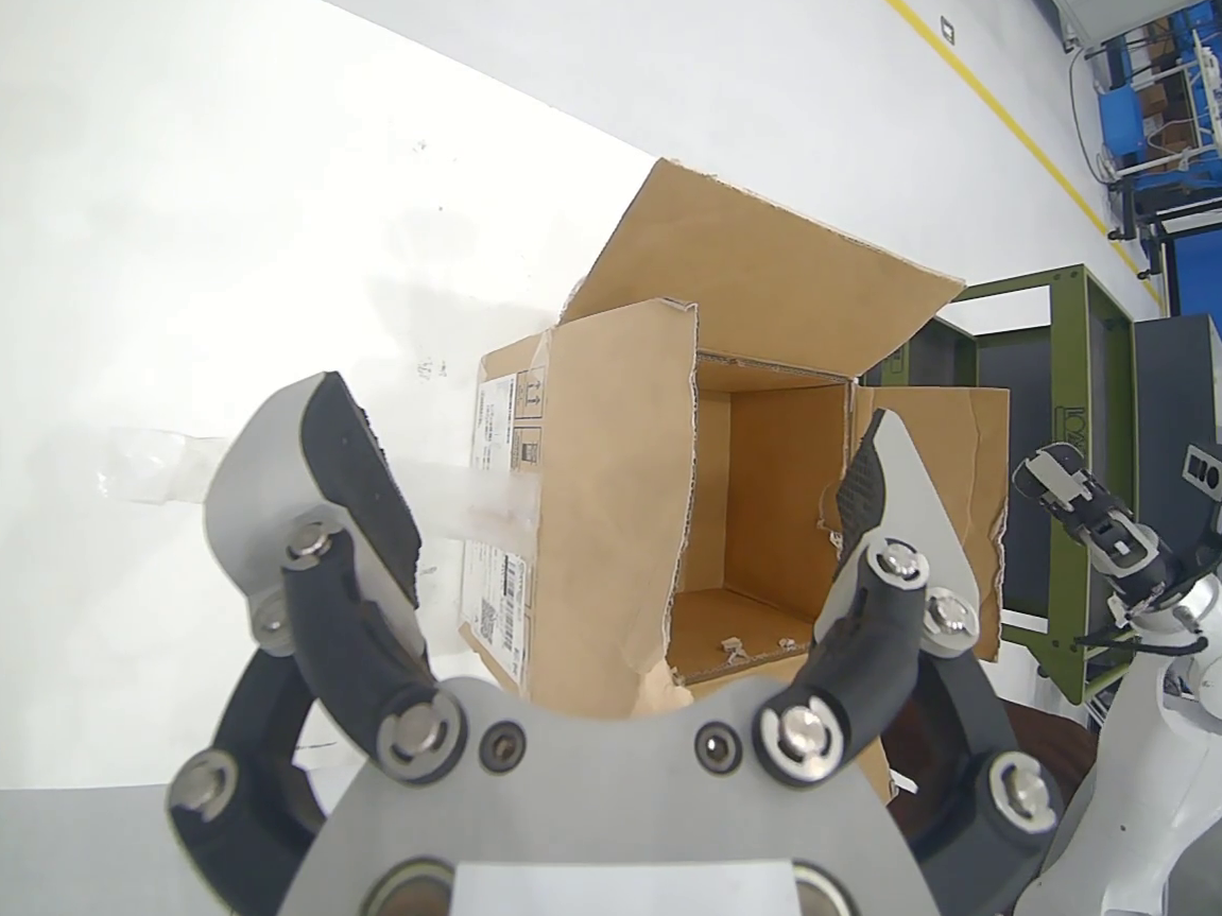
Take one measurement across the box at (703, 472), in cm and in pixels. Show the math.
Real size ≈ 34.6 cm
Edge pixels: (481, 378), (826, 525)
Size in pixels = √((826 - 481)² + (525 - 378)²) = 375 px
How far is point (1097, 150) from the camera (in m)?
3.773
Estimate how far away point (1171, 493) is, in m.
1.039
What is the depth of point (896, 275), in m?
0.348
